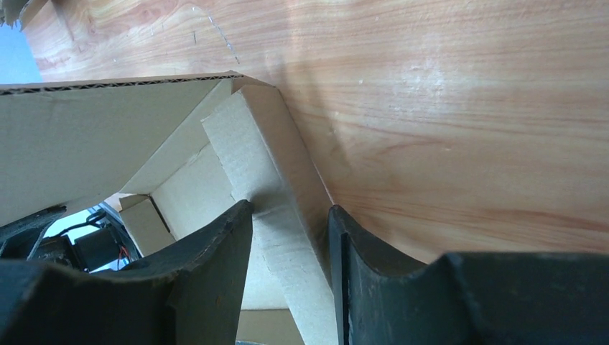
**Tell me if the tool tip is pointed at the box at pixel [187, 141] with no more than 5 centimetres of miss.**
no

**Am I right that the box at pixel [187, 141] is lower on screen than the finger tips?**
no

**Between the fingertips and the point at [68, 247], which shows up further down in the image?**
the point at [68, 247]

